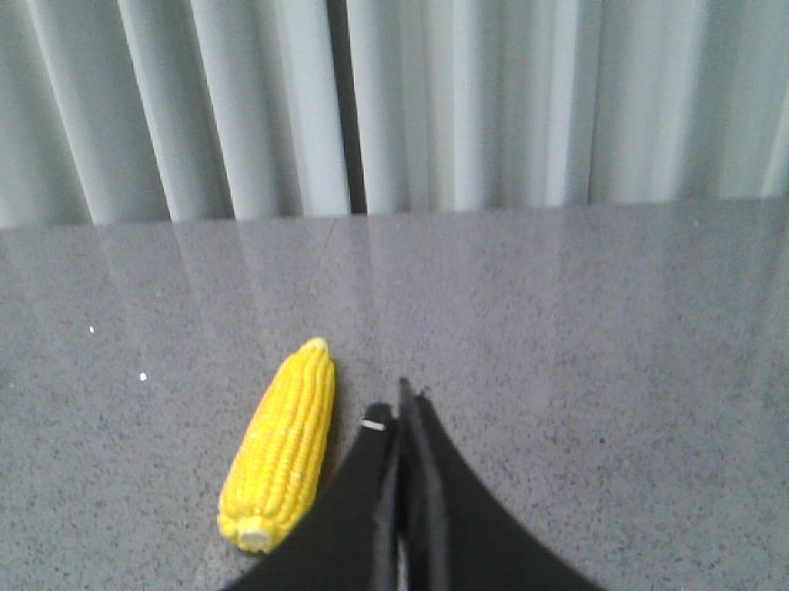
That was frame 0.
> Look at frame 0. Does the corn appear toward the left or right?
Left.
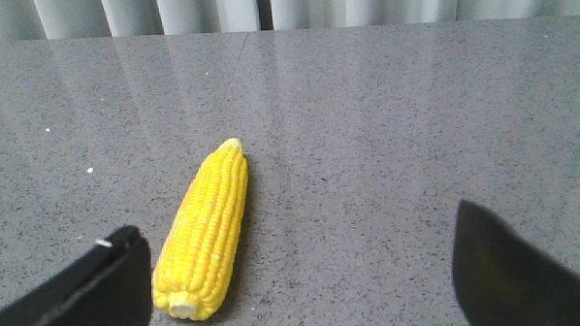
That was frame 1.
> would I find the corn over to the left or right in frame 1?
Left.
